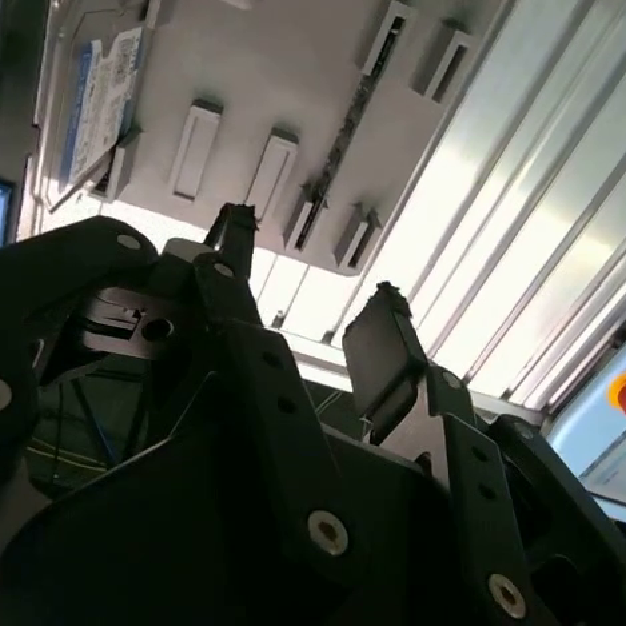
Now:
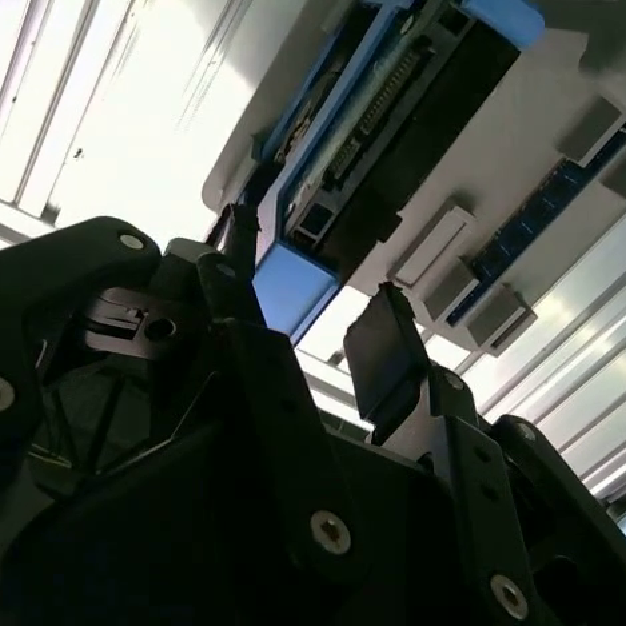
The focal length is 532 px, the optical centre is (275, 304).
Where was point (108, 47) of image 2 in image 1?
out of view
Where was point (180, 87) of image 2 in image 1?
hidden
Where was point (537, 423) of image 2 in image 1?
[444, 340]
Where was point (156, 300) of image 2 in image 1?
on the gripper
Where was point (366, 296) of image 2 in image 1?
hidden
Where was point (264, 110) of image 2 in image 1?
hidden
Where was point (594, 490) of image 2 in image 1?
[529, 401]
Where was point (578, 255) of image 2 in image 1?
[421, 163]
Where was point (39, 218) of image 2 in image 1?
out of view
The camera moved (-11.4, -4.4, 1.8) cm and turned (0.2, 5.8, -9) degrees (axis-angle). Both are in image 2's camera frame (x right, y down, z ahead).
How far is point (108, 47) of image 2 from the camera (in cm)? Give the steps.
Same point in image 1: out of view, so can't triangulate
Estimated depth ≈ 25.8 cm
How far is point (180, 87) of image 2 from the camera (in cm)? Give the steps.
Same point in image 1: hidden, so can't triangulate
Estimated depth ≈ 26.8 cm
